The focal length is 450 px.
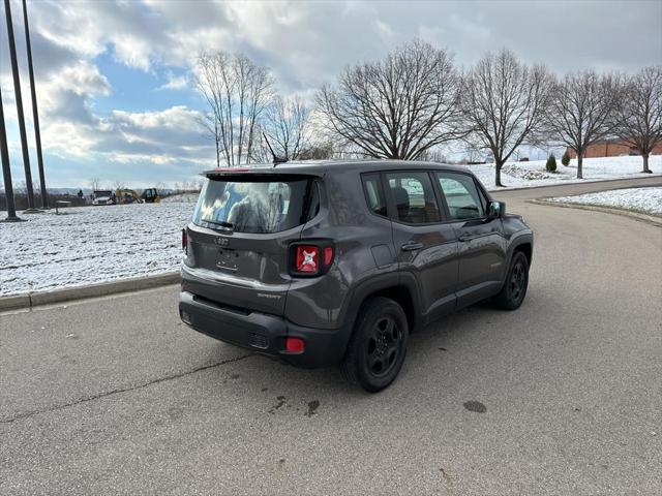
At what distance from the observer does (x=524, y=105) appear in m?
37.0

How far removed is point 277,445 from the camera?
9.14 feet

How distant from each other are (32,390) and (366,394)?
258 cm

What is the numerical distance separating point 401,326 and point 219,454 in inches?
63.9

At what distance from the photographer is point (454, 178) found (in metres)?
4.49

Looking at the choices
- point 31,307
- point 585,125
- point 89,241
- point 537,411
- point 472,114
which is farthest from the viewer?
point 585,125

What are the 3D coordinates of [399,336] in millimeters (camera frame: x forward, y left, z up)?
(3572, -546, -702)

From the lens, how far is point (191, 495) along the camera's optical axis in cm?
237

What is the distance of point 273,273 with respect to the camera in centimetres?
307

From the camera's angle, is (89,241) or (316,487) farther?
(89,241)

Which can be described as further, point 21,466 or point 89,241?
point 89,241

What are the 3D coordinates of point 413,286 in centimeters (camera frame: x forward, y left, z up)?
(357, -65, -31)

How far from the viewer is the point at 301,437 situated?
287cm

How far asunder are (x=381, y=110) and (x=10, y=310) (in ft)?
106

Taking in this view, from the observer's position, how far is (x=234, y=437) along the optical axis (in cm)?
287

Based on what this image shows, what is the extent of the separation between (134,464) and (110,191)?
40.0 meters

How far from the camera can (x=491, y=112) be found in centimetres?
3672

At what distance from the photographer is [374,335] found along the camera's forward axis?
11.1ft

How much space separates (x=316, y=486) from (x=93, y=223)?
12744mm

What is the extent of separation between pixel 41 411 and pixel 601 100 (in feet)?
165

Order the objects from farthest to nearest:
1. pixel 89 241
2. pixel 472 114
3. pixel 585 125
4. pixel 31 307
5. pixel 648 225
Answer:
pixel 585 125 > pixel 472 114 > pixel 648 225 > pixel 89 241 > pixel 31 307

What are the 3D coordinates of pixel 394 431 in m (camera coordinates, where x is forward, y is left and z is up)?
(2.93, -0.41, -1.20)

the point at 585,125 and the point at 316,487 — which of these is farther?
the point at 585,125
